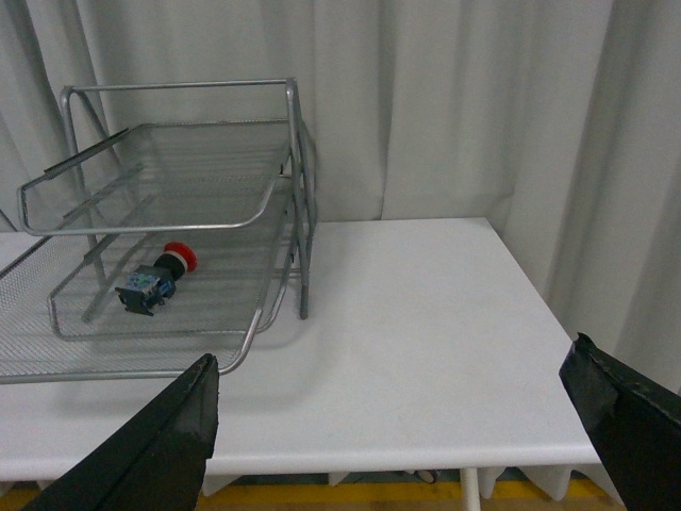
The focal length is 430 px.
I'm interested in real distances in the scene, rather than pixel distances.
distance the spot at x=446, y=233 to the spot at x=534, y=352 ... 28.8 centimeters.
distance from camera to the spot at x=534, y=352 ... 47.4 centimeters.
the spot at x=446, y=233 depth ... 71.7 centimeters.
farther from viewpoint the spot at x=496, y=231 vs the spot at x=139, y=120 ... The spot at x=496, y=231.
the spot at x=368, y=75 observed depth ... 62.4 centimeters.
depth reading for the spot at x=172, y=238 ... 71.5 centimeters.
